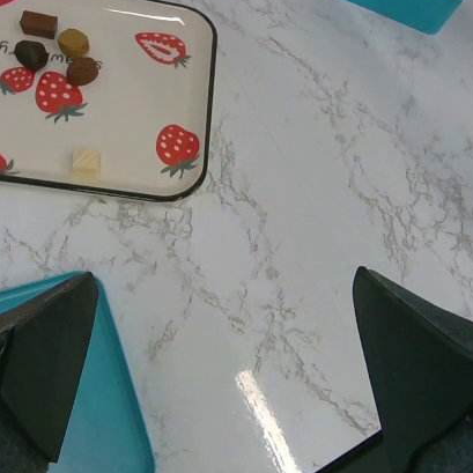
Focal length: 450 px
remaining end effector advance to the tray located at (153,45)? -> 16.1 inches forward.
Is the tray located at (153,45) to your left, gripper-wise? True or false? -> true
